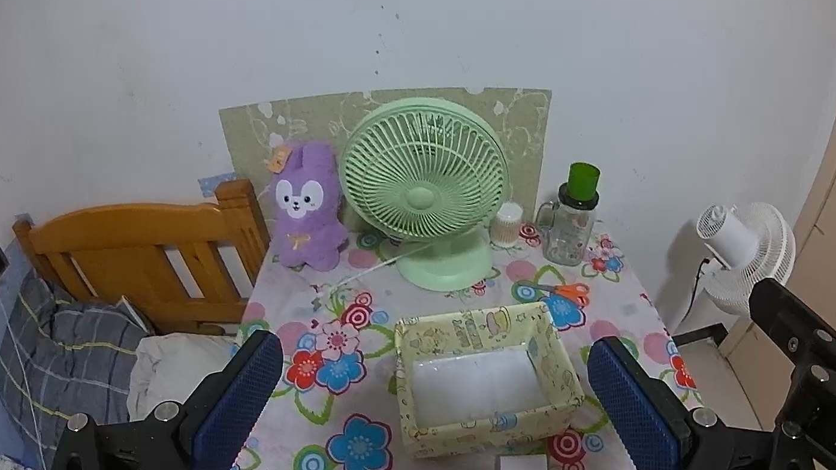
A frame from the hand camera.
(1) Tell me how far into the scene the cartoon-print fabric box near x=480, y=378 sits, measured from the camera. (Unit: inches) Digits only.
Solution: 18.2
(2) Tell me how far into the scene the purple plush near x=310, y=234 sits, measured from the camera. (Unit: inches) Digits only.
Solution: 23.8
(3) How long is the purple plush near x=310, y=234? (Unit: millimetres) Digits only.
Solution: 216
